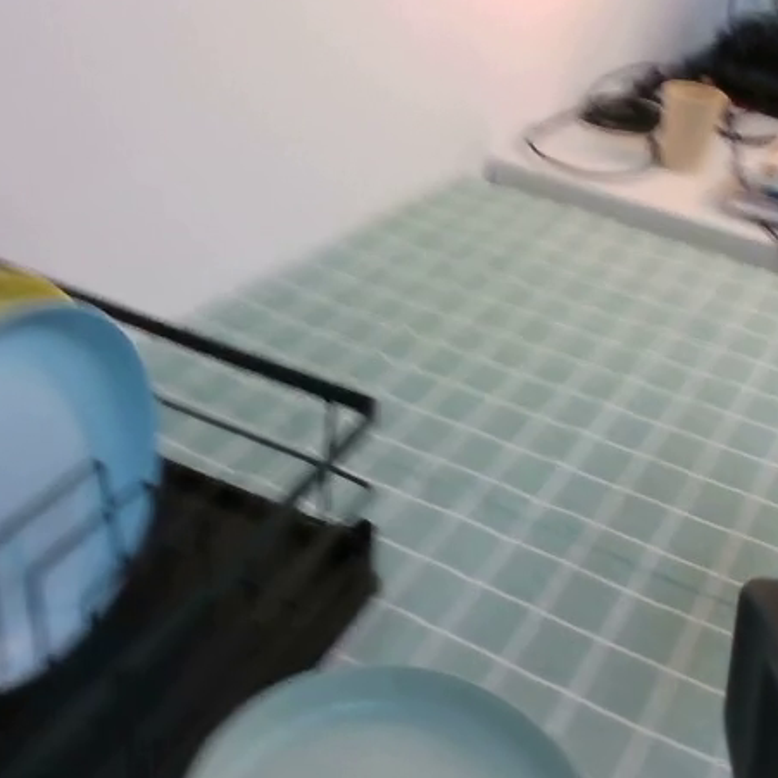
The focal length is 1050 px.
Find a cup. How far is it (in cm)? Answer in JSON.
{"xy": [694, 106], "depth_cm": 134.7}
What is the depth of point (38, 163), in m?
0.72
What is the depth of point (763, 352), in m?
0.96
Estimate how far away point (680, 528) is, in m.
0.71
